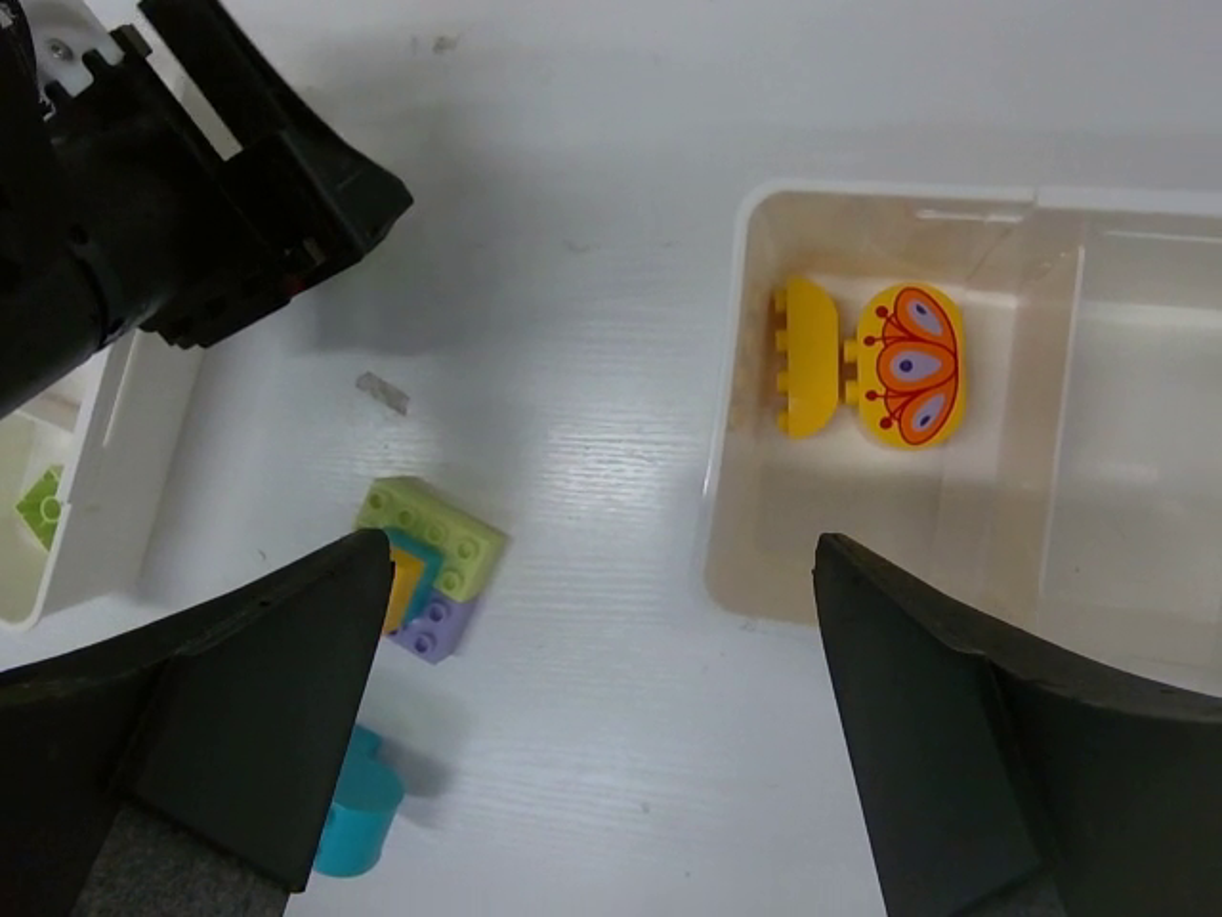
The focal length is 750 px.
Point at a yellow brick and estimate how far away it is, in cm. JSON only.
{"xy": [806, 356], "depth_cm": 28.9}
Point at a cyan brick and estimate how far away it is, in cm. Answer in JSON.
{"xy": [359, 812], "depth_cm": 30.5}
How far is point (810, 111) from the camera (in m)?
0.32
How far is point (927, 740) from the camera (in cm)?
9.3
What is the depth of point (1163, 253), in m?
0.24
